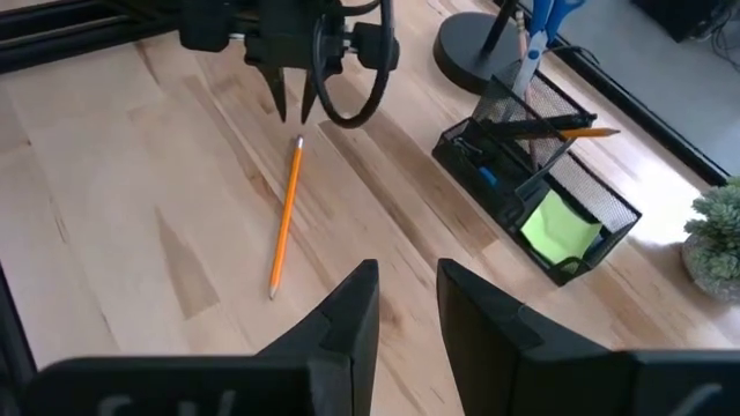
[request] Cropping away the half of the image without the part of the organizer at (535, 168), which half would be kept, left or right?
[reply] right
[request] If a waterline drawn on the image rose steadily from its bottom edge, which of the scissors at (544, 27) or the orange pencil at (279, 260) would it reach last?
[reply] the scissors
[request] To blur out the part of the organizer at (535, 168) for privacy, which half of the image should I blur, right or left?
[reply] right
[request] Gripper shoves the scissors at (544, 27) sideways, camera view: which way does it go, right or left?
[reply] right
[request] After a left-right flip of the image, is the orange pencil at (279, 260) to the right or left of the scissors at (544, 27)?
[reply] right
